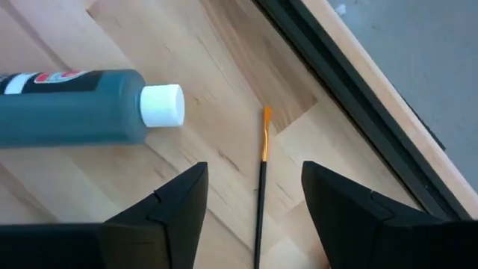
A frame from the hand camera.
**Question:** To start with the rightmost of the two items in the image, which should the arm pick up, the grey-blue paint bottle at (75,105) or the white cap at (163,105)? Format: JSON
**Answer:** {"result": "the white cap"}

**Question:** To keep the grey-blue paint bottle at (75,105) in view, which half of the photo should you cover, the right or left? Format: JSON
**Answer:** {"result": "right"}

